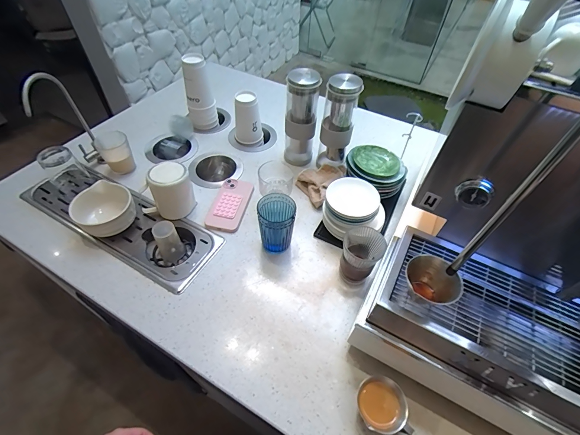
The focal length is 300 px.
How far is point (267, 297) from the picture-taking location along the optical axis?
1.973 ft

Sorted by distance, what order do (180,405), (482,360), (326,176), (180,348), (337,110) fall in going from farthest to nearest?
(180,405) → (326,176) → (337,110) → (180,348) → (482,360)

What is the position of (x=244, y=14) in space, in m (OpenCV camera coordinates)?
(-0.317, -1.424, 2.075)

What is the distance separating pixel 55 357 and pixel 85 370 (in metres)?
0.163

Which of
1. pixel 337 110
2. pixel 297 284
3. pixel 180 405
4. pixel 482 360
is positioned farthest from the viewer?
pixel 180 405

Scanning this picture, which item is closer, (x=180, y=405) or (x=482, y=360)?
(x=482, y=360)

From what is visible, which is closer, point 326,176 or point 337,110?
point 337,110

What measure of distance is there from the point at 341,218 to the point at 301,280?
0.531ft

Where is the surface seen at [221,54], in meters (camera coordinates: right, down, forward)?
(-0.477, -1.143, 2.066)

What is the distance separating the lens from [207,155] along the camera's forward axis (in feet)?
2.853

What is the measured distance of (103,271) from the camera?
24.29 inches

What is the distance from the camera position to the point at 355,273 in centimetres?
60.4

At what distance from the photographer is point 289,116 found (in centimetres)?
76.6

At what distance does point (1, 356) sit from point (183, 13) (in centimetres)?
186.0

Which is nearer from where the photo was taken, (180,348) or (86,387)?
(180,348)

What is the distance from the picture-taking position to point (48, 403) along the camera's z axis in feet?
3.671

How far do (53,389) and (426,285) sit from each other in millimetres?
1433

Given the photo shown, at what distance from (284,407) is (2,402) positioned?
1.275 meters

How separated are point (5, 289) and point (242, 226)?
4.744 feet

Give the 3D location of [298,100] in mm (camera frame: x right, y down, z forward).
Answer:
(20, -284, 719)

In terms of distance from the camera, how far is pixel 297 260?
0.662 metres

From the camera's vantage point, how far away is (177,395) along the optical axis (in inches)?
43.79

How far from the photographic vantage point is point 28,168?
0.747 metres
